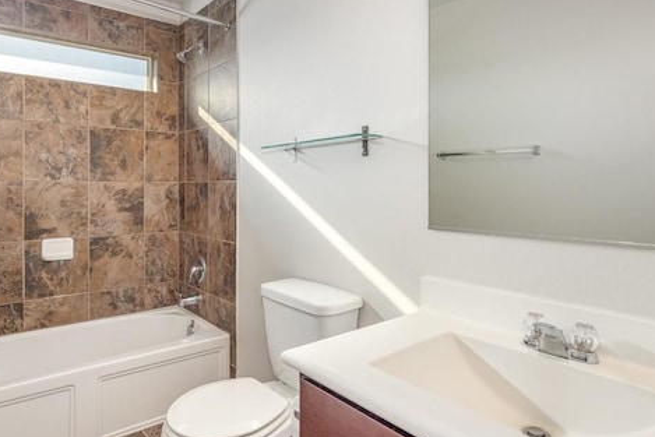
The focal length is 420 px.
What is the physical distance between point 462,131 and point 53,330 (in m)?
2.56

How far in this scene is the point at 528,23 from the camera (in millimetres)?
1166

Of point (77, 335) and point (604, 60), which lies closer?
point (604, 60)

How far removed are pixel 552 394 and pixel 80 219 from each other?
2.60m

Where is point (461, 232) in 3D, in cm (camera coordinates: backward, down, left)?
(-132, 4, -40)

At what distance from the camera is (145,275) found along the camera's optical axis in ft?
9.36

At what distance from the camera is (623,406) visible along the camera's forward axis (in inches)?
35.9

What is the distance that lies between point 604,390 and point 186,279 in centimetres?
250

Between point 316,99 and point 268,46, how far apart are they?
0.51 meters

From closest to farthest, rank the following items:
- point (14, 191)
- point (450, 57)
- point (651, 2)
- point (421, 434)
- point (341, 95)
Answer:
point (421, 434) < point (651, 2) < point (450, 57) < point (341, 95) < point (14, 191)

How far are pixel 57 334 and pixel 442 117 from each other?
2520mm

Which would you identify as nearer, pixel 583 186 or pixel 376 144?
pixel 583 186

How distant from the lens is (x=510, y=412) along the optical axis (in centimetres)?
105

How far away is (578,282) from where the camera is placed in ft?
3.59

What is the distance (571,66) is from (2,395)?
2.46m

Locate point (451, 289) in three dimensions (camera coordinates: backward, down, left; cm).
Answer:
(-133, 21, -37)

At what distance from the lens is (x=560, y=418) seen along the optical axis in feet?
3.24

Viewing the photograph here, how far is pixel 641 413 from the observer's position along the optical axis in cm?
89

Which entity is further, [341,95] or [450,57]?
[341,95]

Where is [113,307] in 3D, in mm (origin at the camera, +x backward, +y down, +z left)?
(-2728, 592, 1431)

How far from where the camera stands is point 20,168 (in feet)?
7.59

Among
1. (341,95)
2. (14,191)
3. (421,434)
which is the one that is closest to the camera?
(421,434)

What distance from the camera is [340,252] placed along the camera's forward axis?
1.70 meters
